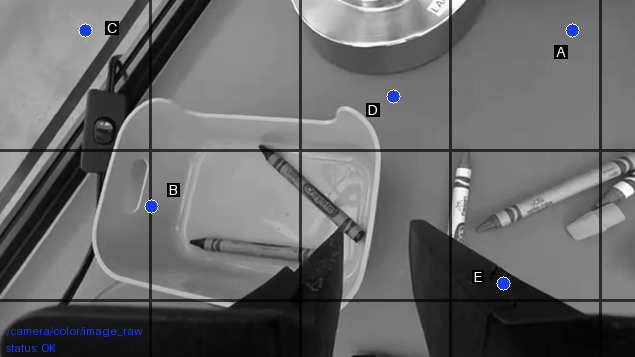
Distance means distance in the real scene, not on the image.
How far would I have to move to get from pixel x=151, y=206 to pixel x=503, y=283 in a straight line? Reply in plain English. Straight-line distance, pixel x=151, y=206 to pixel x=503, y=283: 22.2 centimeters.
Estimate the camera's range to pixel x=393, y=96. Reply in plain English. The depth of pixel x=393, y=96 is 23.4 centimeters.
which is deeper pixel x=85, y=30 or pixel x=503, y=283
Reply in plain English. In this photo, of pixel x=85, y=30 and pixel x=503, y=283, the more distant one is pixel x=85, y=30.
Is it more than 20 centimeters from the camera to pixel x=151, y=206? yes
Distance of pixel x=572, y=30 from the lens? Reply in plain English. The range from the camera to pixel x=572, y=30 is 20.9 centimeters.
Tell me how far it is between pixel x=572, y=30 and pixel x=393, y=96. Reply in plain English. The distance from pixel x=572, y=30 to pixel x=393, y=96 is 11.3 centimeters.
